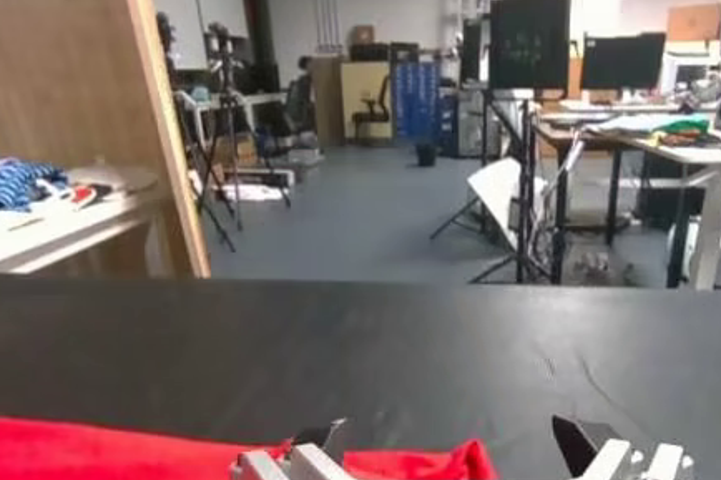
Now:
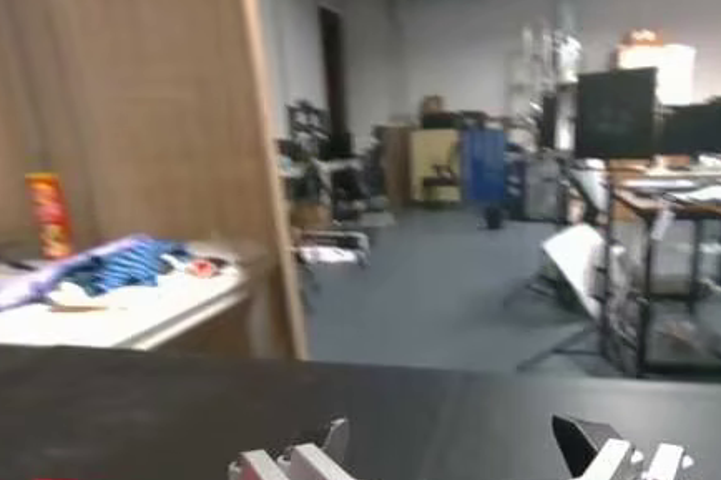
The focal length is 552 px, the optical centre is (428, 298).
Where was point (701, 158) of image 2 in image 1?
[625, 93]
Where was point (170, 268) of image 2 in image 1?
[45, 194]
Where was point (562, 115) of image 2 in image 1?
[482, 44]
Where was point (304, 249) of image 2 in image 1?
[227, 188]
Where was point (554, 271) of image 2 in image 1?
[479, 206]
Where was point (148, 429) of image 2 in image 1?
out of view
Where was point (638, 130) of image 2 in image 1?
[553, 59]
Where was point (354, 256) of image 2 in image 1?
[281, 194]
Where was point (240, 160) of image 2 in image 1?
[125, 81]
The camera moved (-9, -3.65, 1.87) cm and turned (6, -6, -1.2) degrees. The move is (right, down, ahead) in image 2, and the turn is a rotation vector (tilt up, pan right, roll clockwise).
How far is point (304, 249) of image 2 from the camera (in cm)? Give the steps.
Same point in image 1: (227, 188)
Lens distortion: small
With the camera's turn undone = (227, 188) rotated by (-6, 6, 1.2) degrees = (294, 246)
Shift in x = 294 - 304 = -10 px
Pixels from centre = 294 - 428 = -134 px
Depth = (focal length * move right - pixels from centre * move ahead) / shift = (552 * (-9) - (-134) * 1.87) / (-10) = (-4968 - (-250.58)) / (-10) = -4717.42 / (-10) = 471.7 cm
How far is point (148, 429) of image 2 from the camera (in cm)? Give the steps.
Same point in image 1: out of view, so can't triangulate
Depth ≈ 53.5 cm
